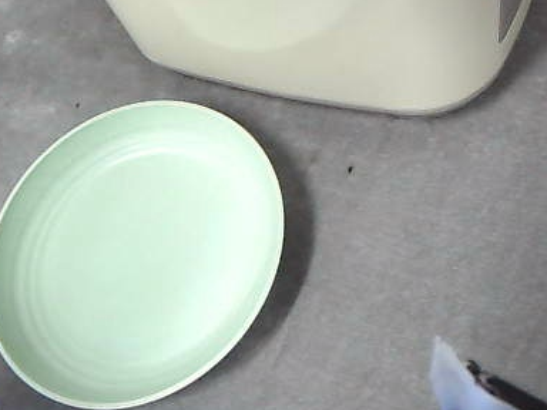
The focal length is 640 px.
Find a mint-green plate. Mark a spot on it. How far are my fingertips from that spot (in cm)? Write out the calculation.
Where the fingertips would meet: at (218, 368), depth ≈ 13.4 cm
Mint-green plate: at (133, 252), depth ≈ 40.9 cm
Forward = object depth − fingertip depth = 40.9 − 13.4 = 27.5 cm
Right of the fingertips ≈ -5.5 cm
Down from the fingertips ≈ -2.0 cm
Distance = √(forward² + right² + down²) = √(27.5² + (-5.5)² + (-2.0)²) = 28.1 cm
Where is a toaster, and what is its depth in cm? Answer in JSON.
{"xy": [381, 7], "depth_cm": 29.4}
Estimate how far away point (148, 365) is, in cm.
37.6
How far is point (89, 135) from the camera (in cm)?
43.8
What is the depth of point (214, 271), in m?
0.385
